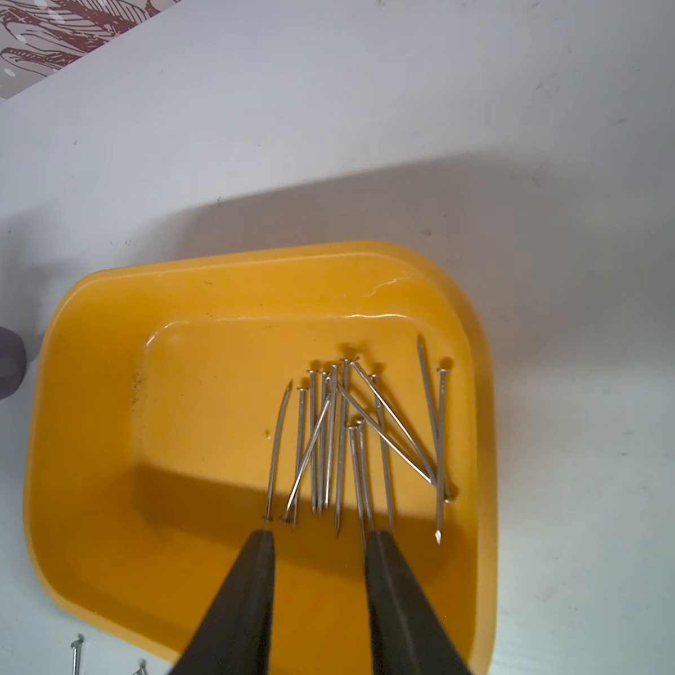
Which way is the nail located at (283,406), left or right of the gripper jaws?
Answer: left
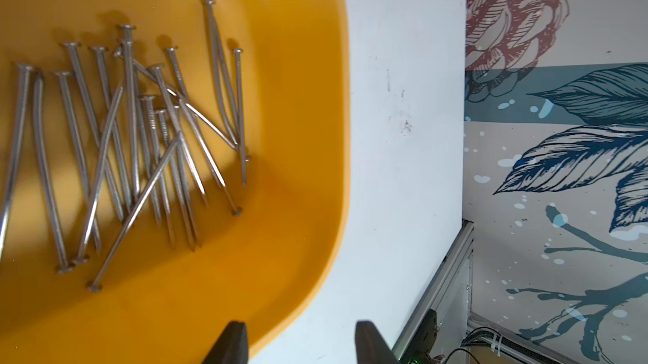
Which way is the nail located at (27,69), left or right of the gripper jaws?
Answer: left
